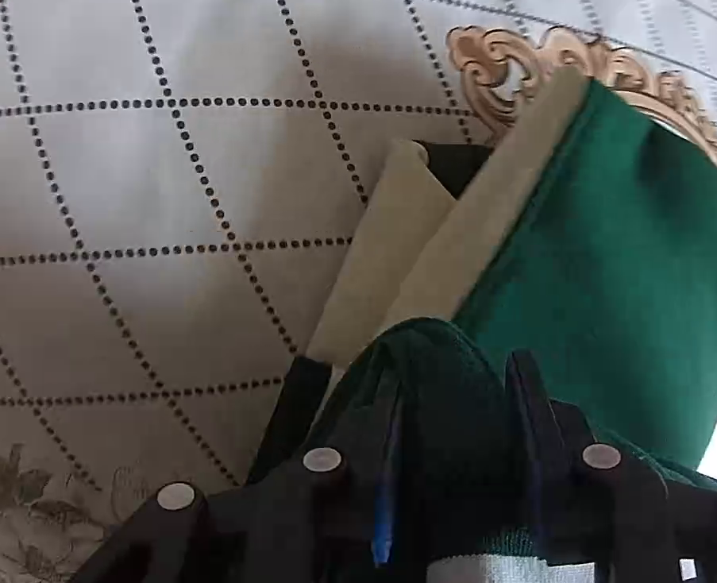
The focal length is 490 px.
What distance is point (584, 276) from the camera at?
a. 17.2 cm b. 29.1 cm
a.
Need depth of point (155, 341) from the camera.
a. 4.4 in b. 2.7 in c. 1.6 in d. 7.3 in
d.
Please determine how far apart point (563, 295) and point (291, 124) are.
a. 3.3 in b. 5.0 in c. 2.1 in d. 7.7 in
b.
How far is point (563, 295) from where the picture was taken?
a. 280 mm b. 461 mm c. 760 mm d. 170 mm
d.
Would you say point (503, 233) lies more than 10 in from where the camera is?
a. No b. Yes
a.
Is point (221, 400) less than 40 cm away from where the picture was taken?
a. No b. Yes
b.
